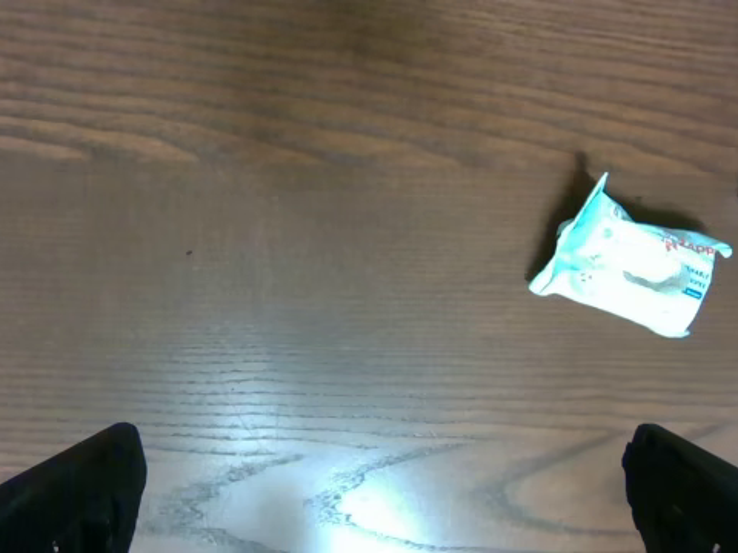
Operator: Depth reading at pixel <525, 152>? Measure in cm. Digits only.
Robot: 32.6
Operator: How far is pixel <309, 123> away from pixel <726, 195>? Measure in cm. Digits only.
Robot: 29.6
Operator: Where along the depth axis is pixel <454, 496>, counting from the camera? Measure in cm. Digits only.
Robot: 33.2
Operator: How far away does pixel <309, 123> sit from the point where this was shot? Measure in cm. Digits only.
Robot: 30.7
